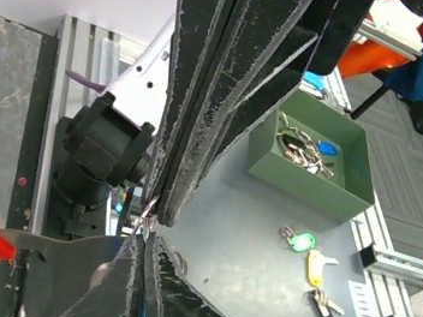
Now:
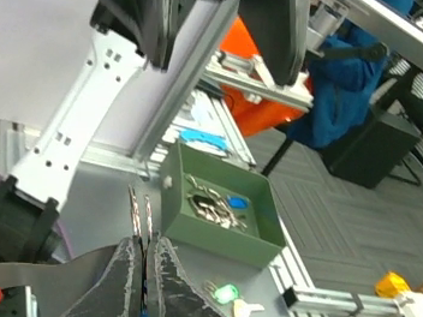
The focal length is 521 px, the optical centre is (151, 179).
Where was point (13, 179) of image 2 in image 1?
[111, 96]
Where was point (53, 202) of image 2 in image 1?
[149, 127]
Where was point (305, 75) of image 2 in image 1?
[422, 19]
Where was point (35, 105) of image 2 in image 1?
[135, 15]
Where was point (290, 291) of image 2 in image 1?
[368, 249]
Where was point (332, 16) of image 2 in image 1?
out of view
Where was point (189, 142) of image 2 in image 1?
hidden
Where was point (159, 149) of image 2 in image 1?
hidden
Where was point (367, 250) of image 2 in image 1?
out of view
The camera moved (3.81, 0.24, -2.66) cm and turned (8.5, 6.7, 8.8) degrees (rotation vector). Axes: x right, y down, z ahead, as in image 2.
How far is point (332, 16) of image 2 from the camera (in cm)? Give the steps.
Same point in image 1: out of view, so can't triangulate
Estimated depth ≈ 88.7 cm
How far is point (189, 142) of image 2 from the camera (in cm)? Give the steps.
Same point in image 1: hidden, so can't triangulate
Estimated depth ≈ 105.1 cm
